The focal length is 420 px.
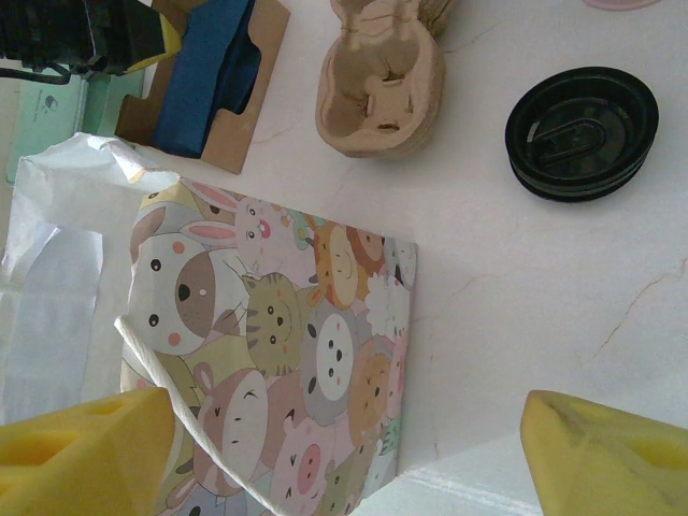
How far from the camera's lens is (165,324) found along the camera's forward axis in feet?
0.53

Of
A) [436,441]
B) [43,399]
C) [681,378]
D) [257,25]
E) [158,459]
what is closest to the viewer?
[158,459]

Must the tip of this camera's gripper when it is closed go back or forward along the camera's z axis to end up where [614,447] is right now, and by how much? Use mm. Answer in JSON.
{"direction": "back", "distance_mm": 27}

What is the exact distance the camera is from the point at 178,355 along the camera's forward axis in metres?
0.17

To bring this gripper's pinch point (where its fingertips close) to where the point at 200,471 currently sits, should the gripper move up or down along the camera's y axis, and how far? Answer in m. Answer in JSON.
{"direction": "down", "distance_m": 0.054}

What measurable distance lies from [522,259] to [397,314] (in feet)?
0.35

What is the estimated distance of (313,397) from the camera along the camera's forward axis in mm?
236

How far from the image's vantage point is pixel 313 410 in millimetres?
236

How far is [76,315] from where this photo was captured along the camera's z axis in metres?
0.25

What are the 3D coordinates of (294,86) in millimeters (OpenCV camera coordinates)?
(-55, -198, 486)

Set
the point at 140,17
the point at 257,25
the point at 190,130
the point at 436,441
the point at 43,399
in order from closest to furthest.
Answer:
the point at 43,399 → the point at 436,441 → the point at 140,17 → the point at 257,25 → the point at 190,130

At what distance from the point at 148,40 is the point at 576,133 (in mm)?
382

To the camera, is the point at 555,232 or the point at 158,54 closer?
the point at 555,232

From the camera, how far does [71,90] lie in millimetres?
600

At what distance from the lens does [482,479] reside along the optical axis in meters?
0.33

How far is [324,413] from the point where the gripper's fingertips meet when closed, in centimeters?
16.1

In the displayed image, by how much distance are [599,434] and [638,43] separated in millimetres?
348

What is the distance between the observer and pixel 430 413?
357mm

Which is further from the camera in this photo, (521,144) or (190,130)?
(190,130)

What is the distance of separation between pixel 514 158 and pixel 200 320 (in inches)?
9.49

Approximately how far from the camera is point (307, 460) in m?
0.23

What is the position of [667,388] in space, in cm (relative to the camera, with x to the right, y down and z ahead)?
(21.4, 8.6, 27.5)

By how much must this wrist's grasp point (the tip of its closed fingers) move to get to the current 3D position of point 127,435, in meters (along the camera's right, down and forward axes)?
(-0.041, -0.001, -0.017)

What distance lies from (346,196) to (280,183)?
94 mm

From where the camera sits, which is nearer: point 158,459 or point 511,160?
point 158,459

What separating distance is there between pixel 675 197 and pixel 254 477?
31.7 centimetres

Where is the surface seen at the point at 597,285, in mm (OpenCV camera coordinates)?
(184, 20, 303)
